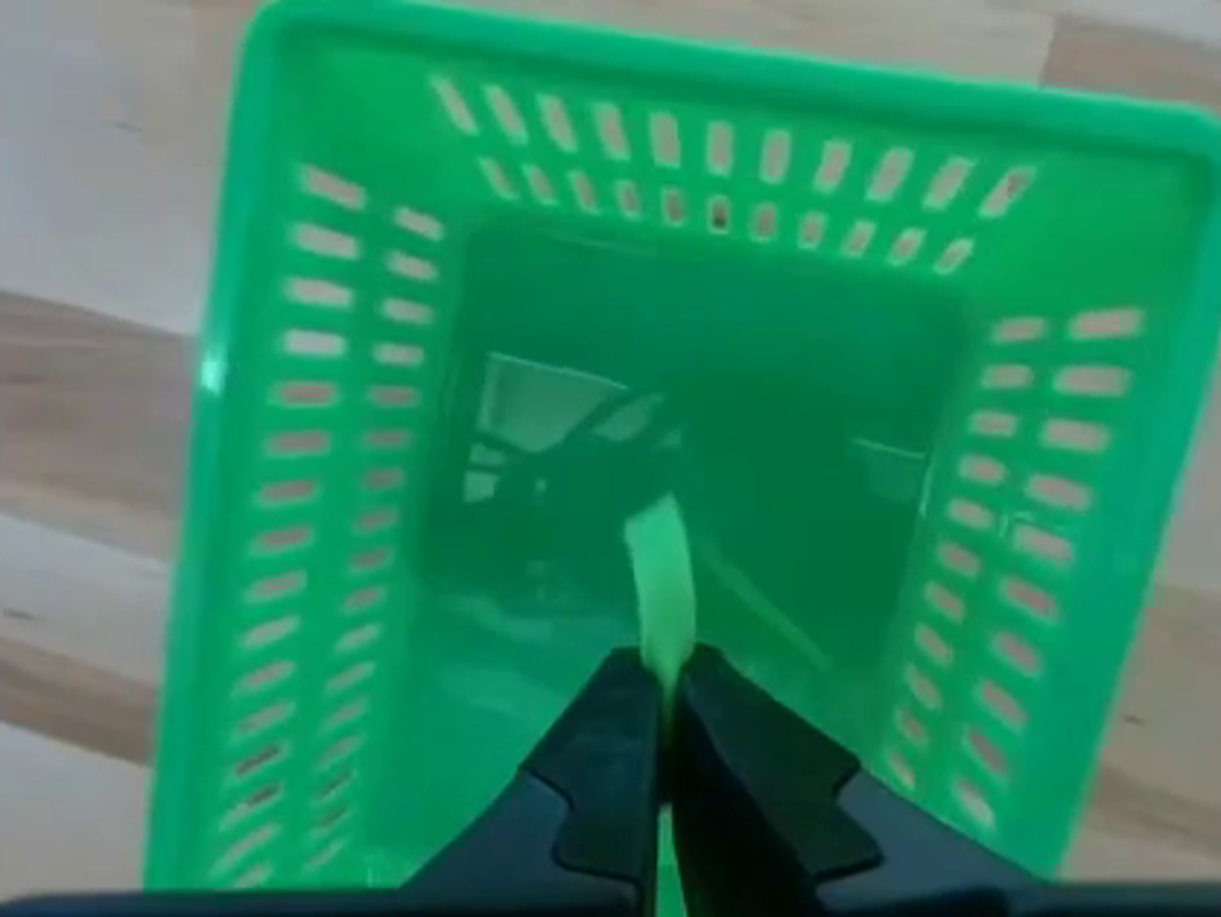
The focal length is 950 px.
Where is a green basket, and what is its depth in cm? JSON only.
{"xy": [813, 293], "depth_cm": 15.4}
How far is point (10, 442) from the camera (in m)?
0.187
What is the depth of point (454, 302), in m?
0.163
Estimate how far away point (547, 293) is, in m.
0.162
